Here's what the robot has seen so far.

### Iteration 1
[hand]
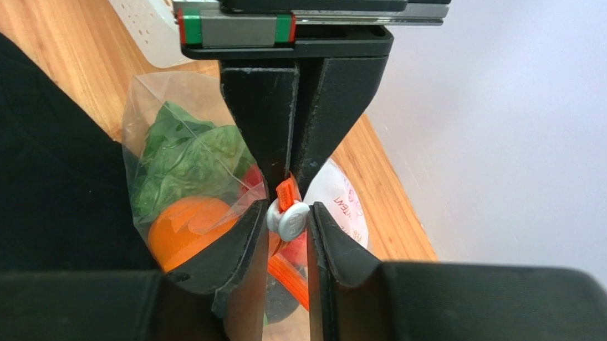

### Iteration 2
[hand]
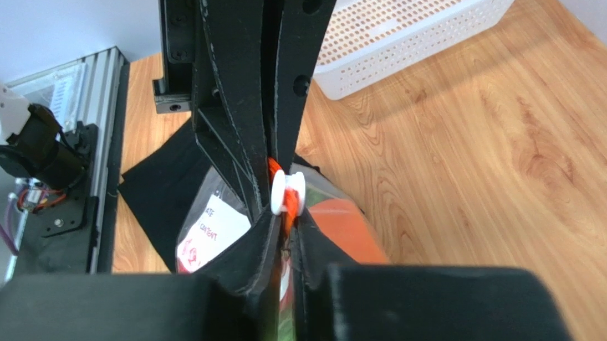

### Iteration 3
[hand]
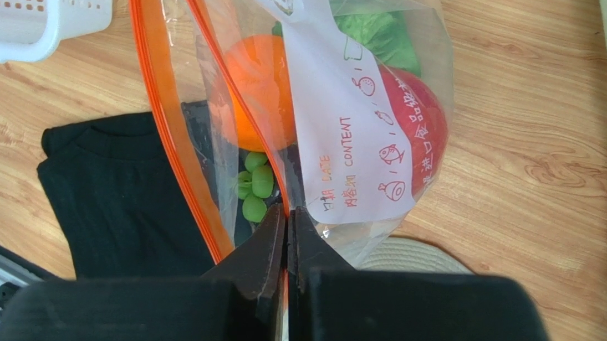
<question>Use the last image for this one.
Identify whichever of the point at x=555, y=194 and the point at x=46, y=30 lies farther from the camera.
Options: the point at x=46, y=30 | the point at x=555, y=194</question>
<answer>the point at x=555, y=194</answer>
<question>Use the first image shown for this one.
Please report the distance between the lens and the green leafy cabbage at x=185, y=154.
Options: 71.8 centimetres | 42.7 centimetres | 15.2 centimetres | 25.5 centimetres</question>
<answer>25.5 centimetres</answer>
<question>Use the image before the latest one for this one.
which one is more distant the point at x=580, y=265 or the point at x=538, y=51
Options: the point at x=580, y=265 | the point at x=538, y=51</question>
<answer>the point at x=538, y=51</answer>
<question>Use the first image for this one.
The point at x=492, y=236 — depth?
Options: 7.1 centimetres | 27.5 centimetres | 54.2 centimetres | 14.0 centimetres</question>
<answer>54.2 centimetres</answer>
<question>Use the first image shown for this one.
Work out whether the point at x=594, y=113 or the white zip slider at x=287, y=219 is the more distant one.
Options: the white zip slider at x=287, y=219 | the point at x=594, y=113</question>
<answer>the point at x=594, y=113</answer>
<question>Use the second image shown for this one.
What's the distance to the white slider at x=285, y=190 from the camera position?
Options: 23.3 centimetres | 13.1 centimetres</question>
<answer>13.1 centimetres</answer>
